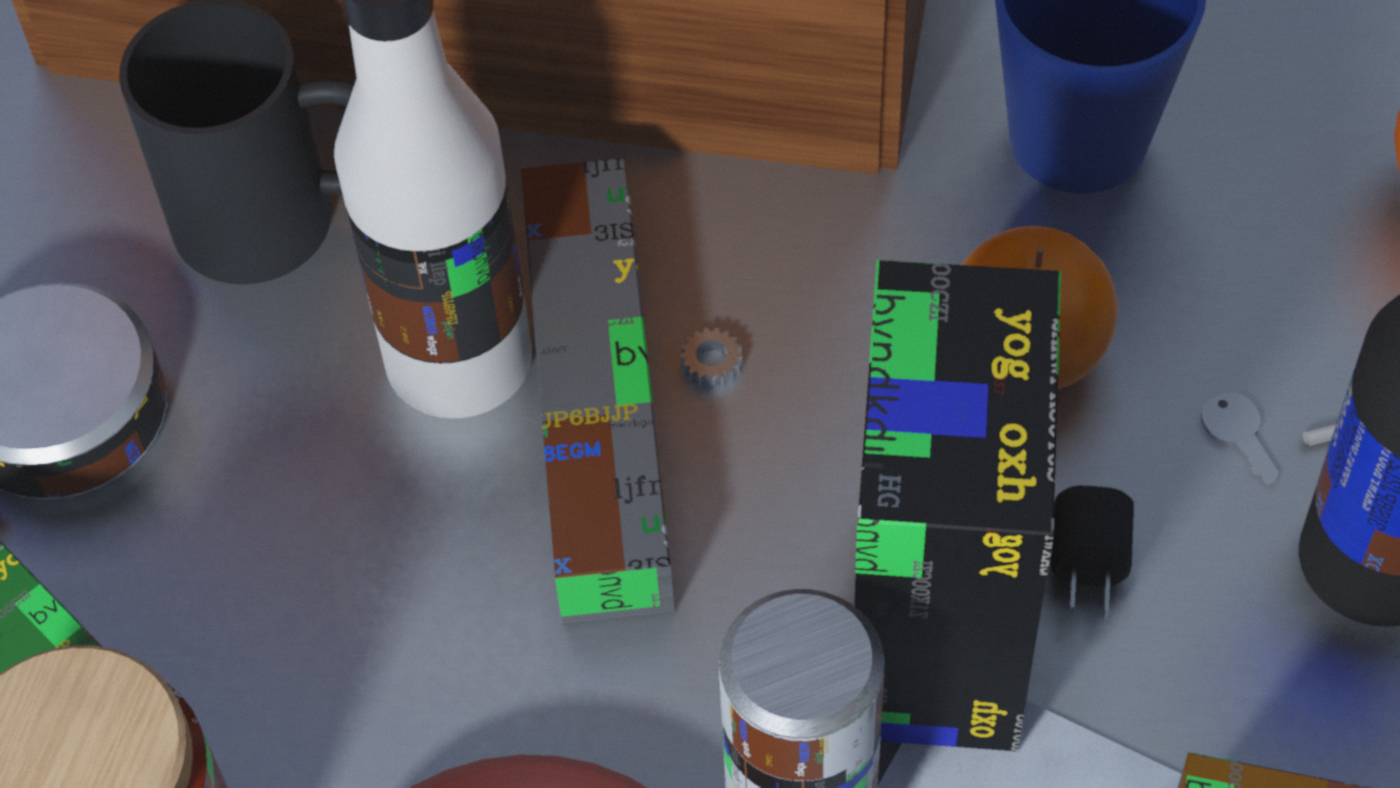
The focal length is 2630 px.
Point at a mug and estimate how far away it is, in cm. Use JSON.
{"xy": [245, 167], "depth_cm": 103.0}
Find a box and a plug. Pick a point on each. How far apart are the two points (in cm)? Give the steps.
Box: at (595, 394), depth: about 101.2 cm
Plug: at (1092, 538), depth: about 98.3 cm
Difference across the image: about 19.4 cm
Depth difference = 101.2 - 98.3 = 2.9 cm
Distance = sqrt(difference across the image^2 + depth difference^2) = sqrt(19.4^2 + 2.9^2) = 19.6 cm
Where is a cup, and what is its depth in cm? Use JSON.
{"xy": [1089, 105], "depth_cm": 104.0}
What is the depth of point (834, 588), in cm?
100.7
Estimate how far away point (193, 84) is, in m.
1.077
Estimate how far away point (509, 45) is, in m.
1.083
